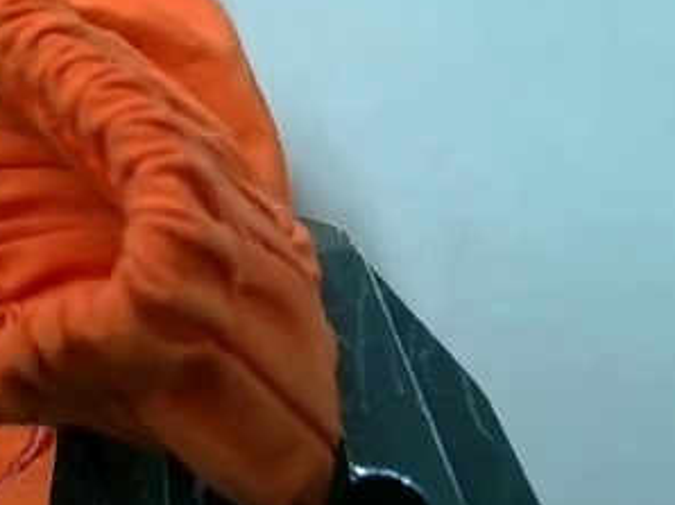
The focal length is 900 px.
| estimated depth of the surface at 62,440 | 6.1 centimeters. |
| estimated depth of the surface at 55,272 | 6.2 centimeters. |
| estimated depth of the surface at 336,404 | 6.5 centimeters. |
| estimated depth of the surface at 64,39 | 5.9 centimeters. |
